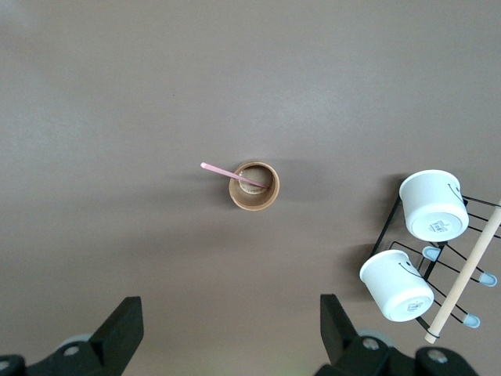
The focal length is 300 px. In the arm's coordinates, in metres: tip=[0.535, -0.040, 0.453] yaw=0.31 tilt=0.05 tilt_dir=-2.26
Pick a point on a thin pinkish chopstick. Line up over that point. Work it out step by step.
Thin pinkish chopstick: pixel (240, 178)
Going straight down, the gripper lands at: (253, 188)
Offset right in the image ~ -0.017 m
Offset up in the image ~ 0.032 m
Image right, in the arm's axes = (cos(yaw), sin(yaw)) = (cos(0.31), sin(0.31)) = (0.952, 0.305)
Image up, in the arm's axes = (-sin(yaw), cos(yaw)) = (-0.305, 0.952)
Move = offset right * image right + offset up * image up = -0.017 * (0.952, 0.305) + 0.032 * (-0.305, 0.952) = (-0.026, 0.025) m
New position = tip + move = (0.535, -0.040) + (-0.026, 0.025) = (0.509, -0.015) m
Distance to move = sqrt((-0.026)**2 + 0.025**2) = 0.036 m
Already lined up (within 0.02 m)? 0.036 >= 0.02, so no
